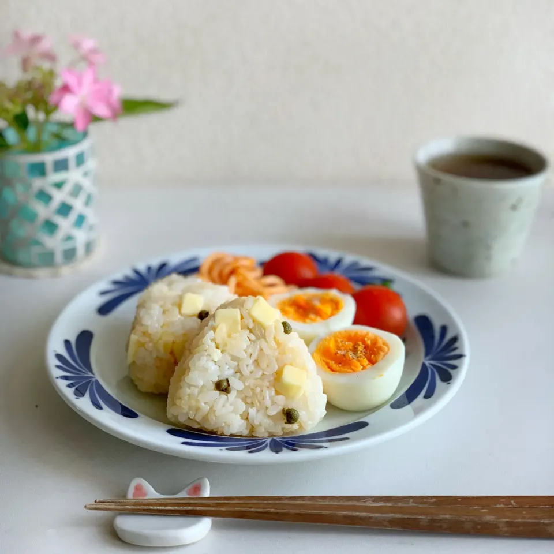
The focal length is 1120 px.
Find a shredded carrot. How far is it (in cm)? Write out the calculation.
Pixel: (241, 275)
Edge pixels: (202, 262), (292, 289)
Apparent span = √((292 - 202)² + (289 - 262)²) = 94 px
Real span ≈ 5.3 cm
Distance from the camera = focal length × real span / apparent span = 1120 × 5.3 / 94 = 63.1 cm
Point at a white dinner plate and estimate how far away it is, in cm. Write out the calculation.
Pixel: (337, 432)
Edge pixels: (49, 366), (464, 369)
Apparent span = √((464 - 49)² + (369 - 366)²) = 415 px
Real span ≈ 20.3 cm
Distance from the camera = focal length × real span / apparent span = 1120 × 20.3 / 415 = 54.8 cm
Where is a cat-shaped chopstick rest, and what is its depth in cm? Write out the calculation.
Pixel: (162, 523)
Edge pixels: (113, 526), (208, 517)
Apparent span = √((208 - 113)² + (526 - 517)²) = 95 px
Real span ≈ 4.0 cm
Distance from the camera = focal length × real span / apparent span = 1120 × 4.0 / 95 = 47.2 cm
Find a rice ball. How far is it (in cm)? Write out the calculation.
Pixel: (247, 375)
Edge pixels: (175, 371), (321, 380)
Apparent span = √((321 - 175)² + (380 - 371)²) = 146 px
Real span ≈ 6.6 cm
Distance from the camera = focal length × real span / apparent span = 1120 × 6.6 / 146 = 50.6 cm
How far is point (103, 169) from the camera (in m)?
0.842
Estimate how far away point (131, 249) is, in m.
0.739
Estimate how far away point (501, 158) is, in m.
0.724
